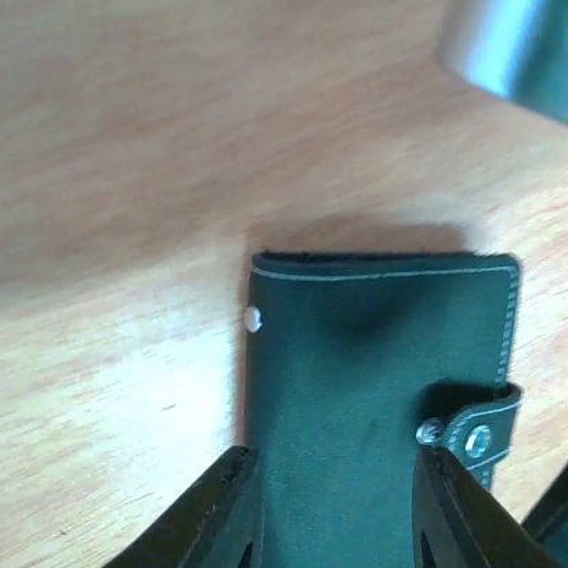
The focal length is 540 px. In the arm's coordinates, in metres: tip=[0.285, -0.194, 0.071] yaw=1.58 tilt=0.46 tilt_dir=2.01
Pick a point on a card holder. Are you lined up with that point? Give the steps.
Card holder: pixel (377, 351)
Going straight down, the gripper lands at: (262, 370)
Offset right in the picture ≈ 0.032 m
Offset up in the picture ≈ 0.002 m
Picture right, in the arm's axes = (cos(yaw), sin(yaw)) = (cos(1.58), sin(1.58)) = (-0.009, 1.000)
Picture up, in the arm's axes = (-sin(yaw), cos(yaw)) = (-1.000, -0.009)
Move = offset right · picture right + offset up · picture up = 0.032 · (-0.009, 1.000) + 0.002 · (-1.000, -0.009) = (-0.002, 0.032) m
New position = tip + move = (0.285, -0.194) + (-0.002, 0.032) = (0.283, -0.162) m
Distance to move = √((-0.002)² + 0.032²) = 0.032 m
Lined up (within 0.02 m)? 0.032 ≥ 0.02, so no
